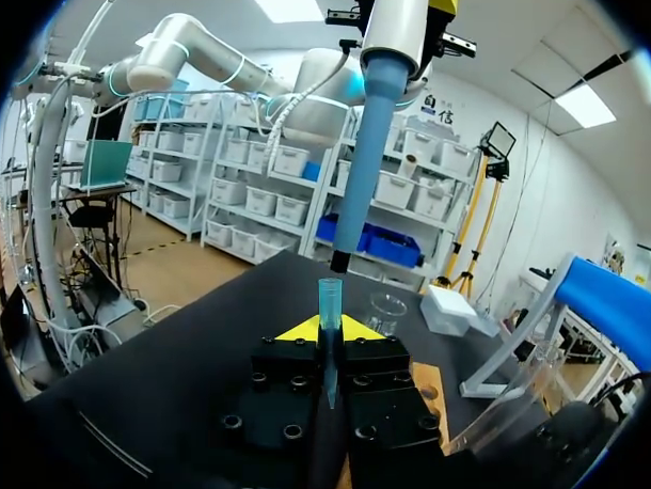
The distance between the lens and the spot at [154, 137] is 230.2 centimeters.
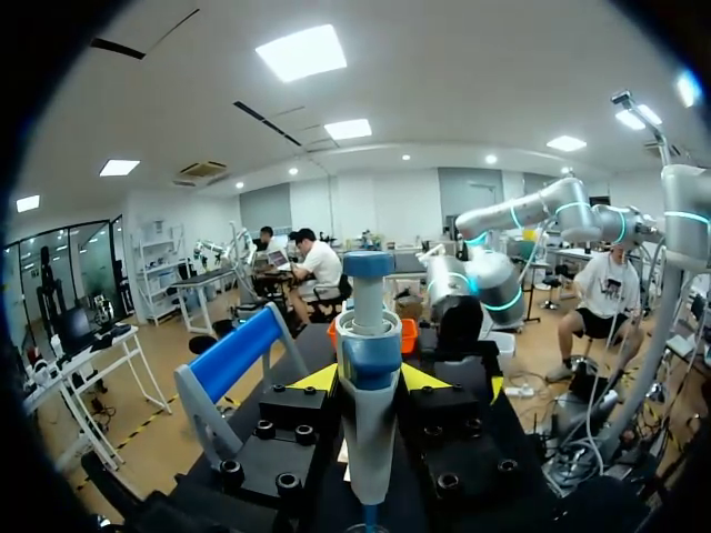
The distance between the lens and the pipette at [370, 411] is 8.2 centimeters.
